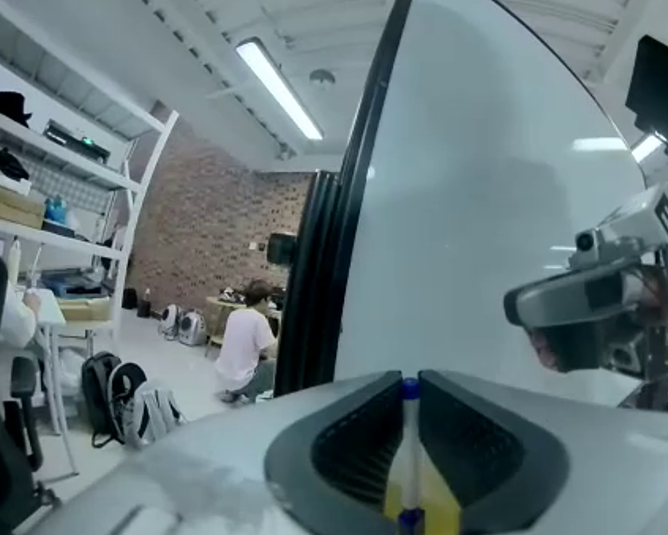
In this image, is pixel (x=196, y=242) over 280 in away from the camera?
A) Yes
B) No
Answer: B
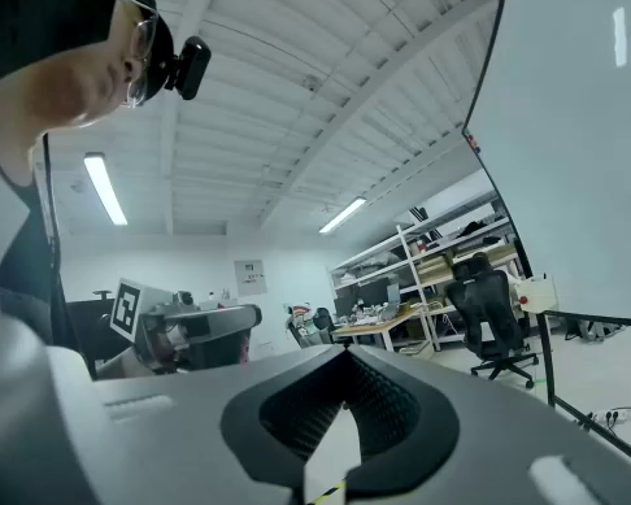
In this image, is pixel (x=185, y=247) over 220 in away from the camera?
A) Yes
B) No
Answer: B
